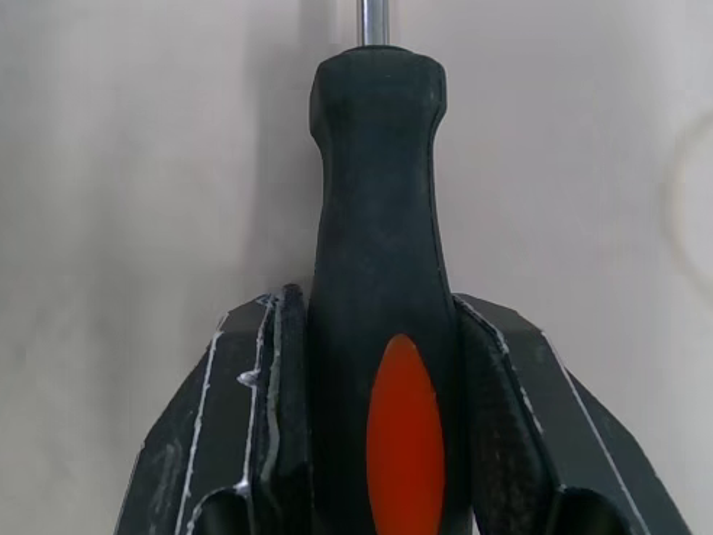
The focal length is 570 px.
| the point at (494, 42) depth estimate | 117 mm |
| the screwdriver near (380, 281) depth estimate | 86 mm |
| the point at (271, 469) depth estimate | 61 mm |
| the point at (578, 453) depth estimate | 63 mm |
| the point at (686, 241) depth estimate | 120 mm |
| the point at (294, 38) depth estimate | 109 mm |
